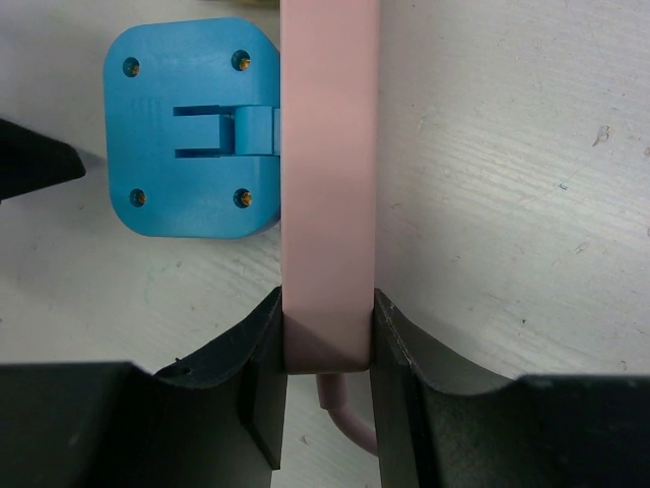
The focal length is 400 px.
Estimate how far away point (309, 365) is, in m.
0.122
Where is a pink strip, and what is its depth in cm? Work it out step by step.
Position in the image: (330, 153)
Edge pixels: (281, 226), (375, 226)
Size in the image = 375 - 281 = 94 px
Actual size ≈ 2.7 cm
Depth = focal length * actual size / size in the image = 400 * 2.7 / 94 = 11.5 cm
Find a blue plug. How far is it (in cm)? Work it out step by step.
Position in the image: (194, 126)
Edge pixels: (191, 20), (191, 237)
Size in the image = 237 - 20 = 217 px
Actual size ≈ 6.5 cm
Depth = focal length * actual size / size in the image = 400 * 6.5 / 217 = 12.0 cm
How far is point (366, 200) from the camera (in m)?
0.115
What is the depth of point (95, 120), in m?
0.185
